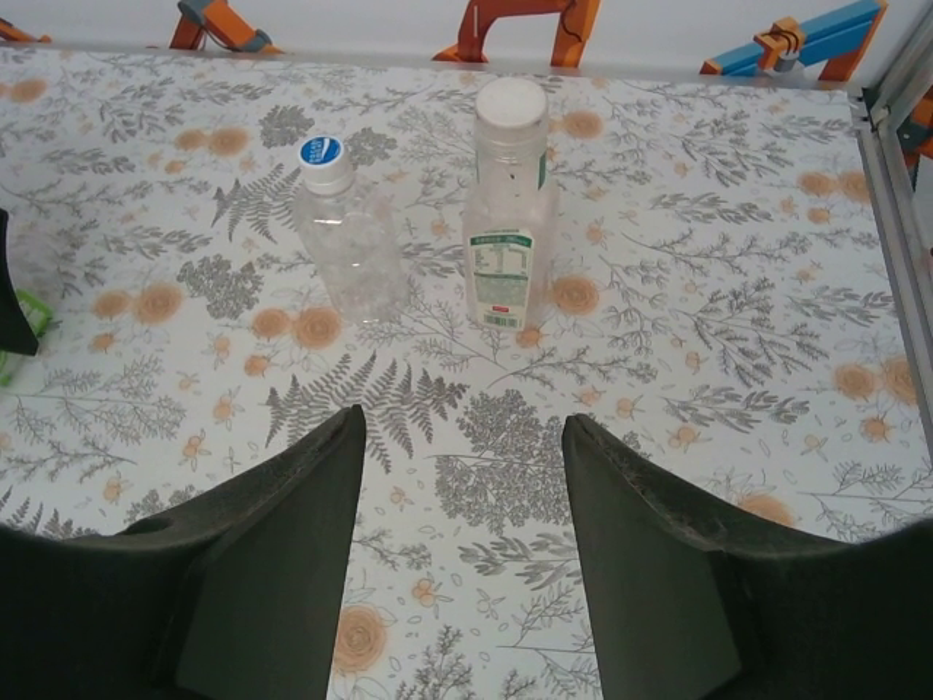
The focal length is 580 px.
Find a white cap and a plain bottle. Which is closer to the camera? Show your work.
White cap: at (510, 102), depth ≈ 29.8 cm
Plain bottle: at (346, 241), depth ≈ 38.5 cm
Comparison: 29.8 < 38.5
Answer: white cap
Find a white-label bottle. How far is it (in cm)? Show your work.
Position in the image: (509, 219)
Opposite edges: (467, 203), (556, 203)
Size in pixels = 556 - 467 = 89 px
Actual size ≈ 5.6 cm
Distance from the camera = focal length · actual size / size in pixels = 580 · 5.6 / 89 = 36.5 cm
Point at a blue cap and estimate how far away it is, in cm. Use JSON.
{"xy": [321, 152], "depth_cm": 34.5}
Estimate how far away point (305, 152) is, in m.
0.346
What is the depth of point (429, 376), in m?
0.451
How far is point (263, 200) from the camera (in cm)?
54.5
